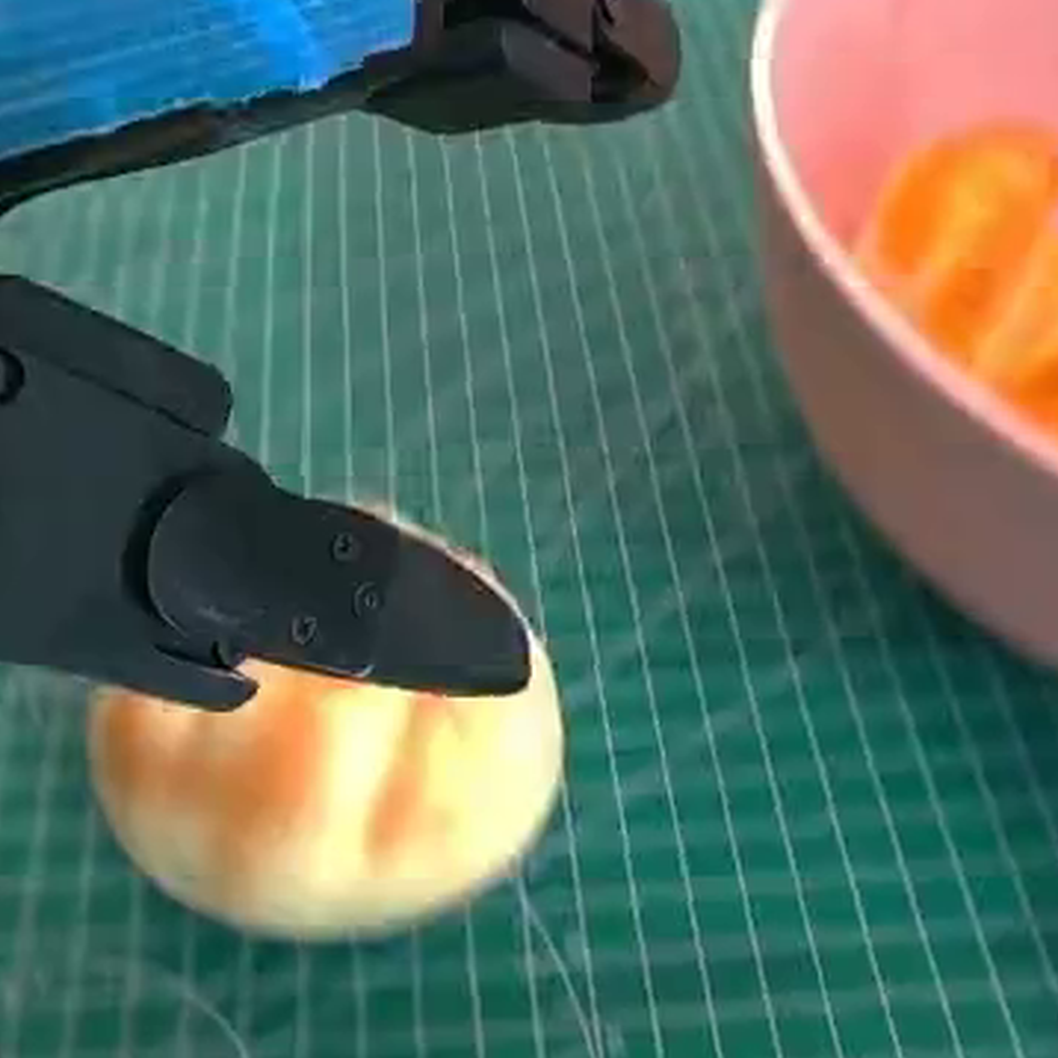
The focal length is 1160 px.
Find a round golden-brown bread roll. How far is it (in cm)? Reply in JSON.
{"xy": [332, 808], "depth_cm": 17.4}
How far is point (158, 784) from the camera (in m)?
0.18
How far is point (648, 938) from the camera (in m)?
0.20
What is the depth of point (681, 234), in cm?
31.7
